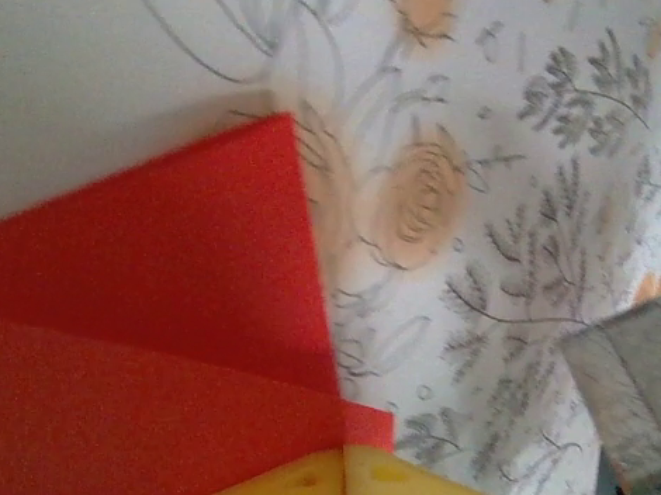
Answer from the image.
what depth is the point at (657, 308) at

The point at (657, 308) sits about 10.2 cm away.

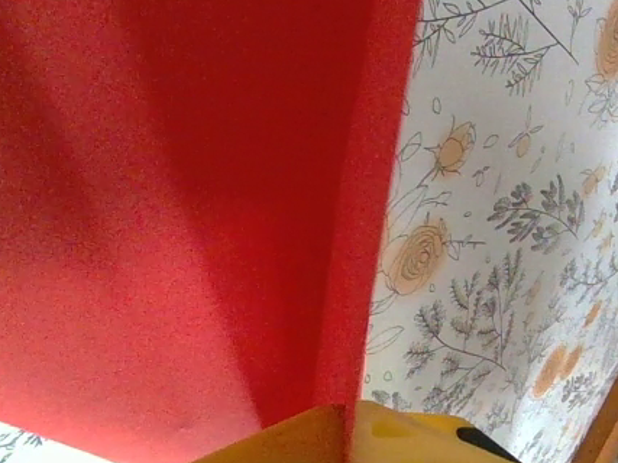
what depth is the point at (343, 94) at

The point at (343, 94) sits about 12.6 cm away.

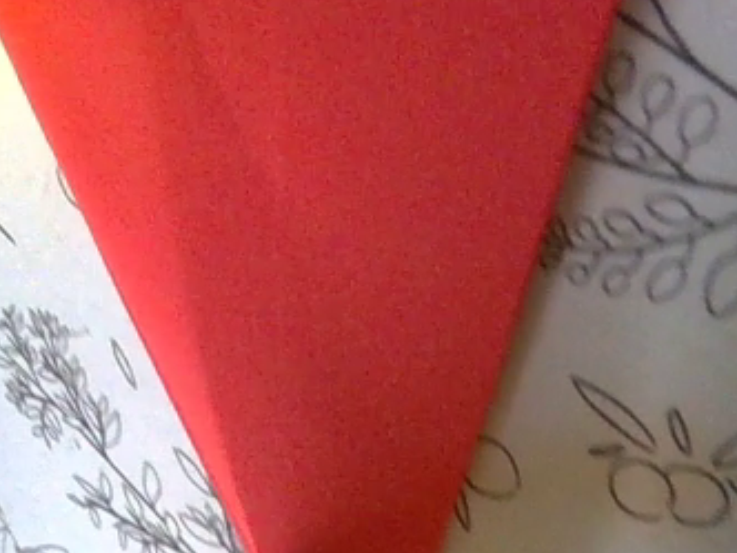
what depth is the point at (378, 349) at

The point at (378, 349) sits about 7.7 cm away.

